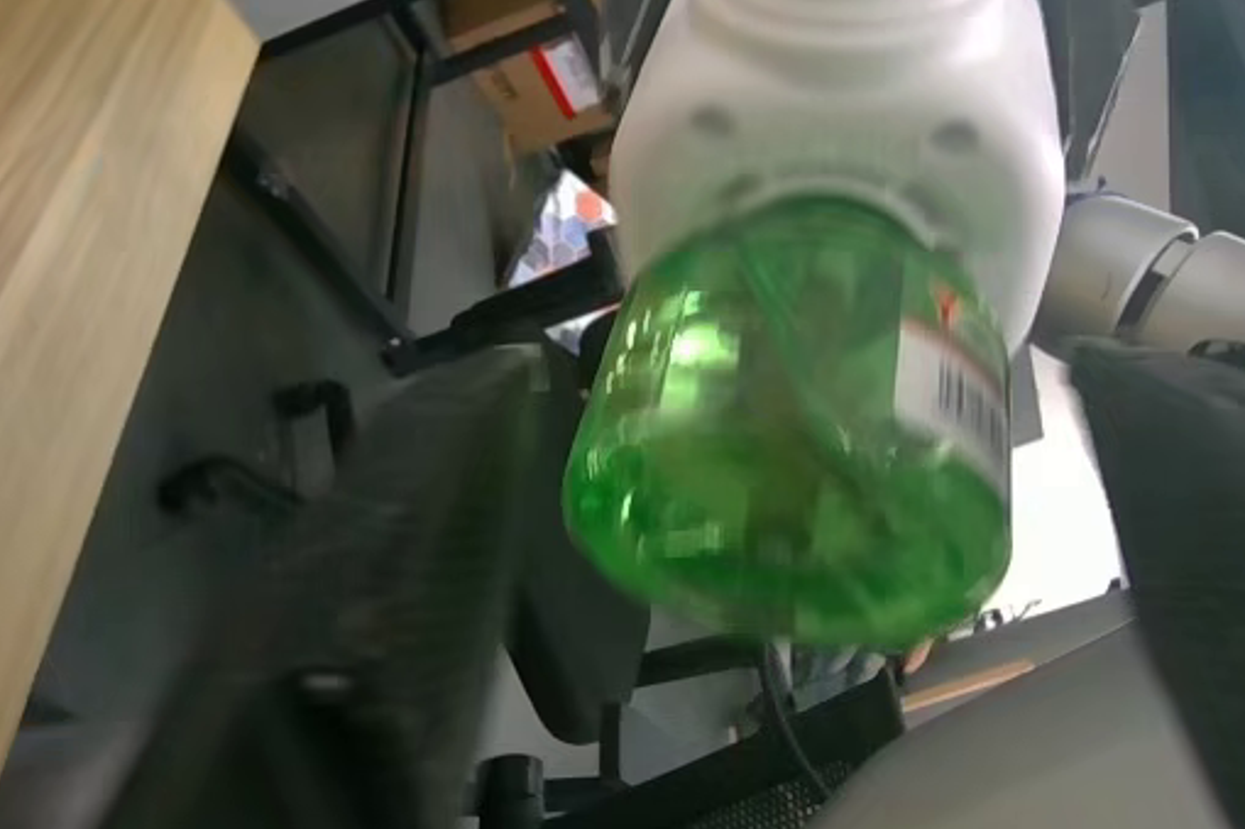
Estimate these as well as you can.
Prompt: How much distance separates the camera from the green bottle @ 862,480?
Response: 8.8cm.

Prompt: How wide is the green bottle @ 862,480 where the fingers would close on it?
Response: 4.2cm.

